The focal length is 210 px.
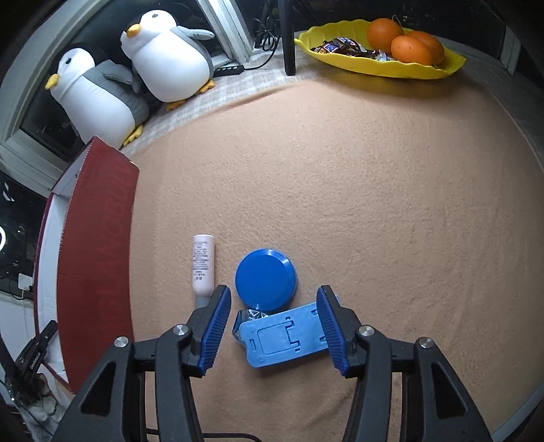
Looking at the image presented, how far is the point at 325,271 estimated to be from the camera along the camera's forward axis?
0.165 m

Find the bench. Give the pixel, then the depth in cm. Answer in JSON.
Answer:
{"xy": [374, 190], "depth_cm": 17.3}

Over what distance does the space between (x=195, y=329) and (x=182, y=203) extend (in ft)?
0.607

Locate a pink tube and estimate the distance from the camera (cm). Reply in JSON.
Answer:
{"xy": [203, 263], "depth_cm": 17.6}

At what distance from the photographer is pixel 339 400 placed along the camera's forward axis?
127 millimetres

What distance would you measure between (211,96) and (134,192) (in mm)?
205

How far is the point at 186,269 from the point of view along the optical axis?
0.199 meters

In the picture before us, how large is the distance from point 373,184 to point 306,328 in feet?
0.450

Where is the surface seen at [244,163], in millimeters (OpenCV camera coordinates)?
(-31, -80, 219)

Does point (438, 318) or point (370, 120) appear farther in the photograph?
point (370, 120)

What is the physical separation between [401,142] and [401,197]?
6.9 cm

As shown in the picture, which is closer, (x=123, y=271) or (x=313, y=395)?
(x=313, y=395)

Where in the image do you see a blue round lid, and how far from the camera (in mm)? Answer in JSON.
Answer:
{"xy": [265, 278], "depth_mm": 162}

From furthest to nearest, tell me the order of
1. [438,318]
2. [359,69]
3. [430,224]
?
[359,69] → [430,224] → [438,318]

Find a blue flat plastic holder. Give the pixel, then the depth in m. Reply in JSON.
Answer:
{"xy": [288, 337], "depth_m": 0.141}

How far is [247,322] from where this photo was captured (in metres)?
0.146

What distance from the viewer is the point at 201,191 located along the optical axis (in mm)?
224

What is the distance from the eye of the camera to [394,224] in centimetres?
15.9

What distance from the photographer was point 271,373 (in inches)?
5.88

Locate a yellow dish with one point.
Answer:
(385, 64)

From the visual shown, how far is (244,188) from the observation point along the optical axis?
20.9 cm

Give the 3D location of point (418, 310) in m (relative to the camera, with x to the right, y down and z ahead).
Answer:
(0.118, 0.061, 0.133)
